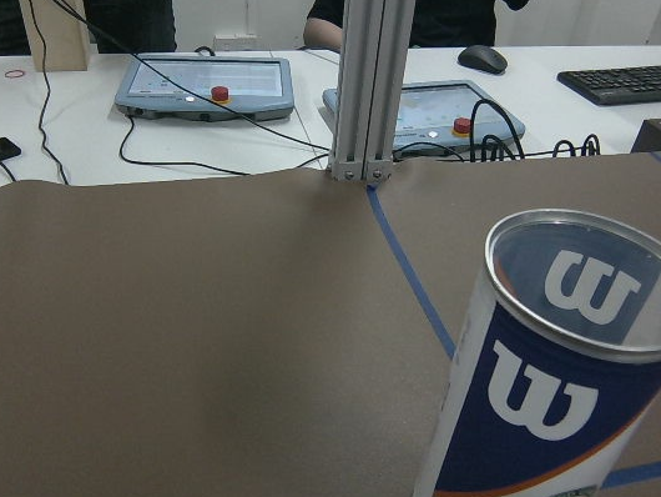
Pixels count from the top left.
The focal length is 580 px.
Work out whether the spot at [196, 342] or the spot at [322, 192] is the more distant one.
the spot at [322, 192]
Of the spot at [333, 214] and the spot at [338, 342], is the latter farther from the camera?
nope
In this picture, how far from the camera is the spot at [246, 147] (centimeters)?
about 91.1cm
hey which is further back, the spot at [127, 448] or the spot at [611, 54]
the spot at [611, 54]
I'm wondering how far the spot at [322, 192] is from the spot at [611, 54]. Give it in centimeters.
about 110.7cm
Please estimate how far the spot at [127, 448] lies from the spot at [246, 147]. Give it in centimeters.
about 61.1cm
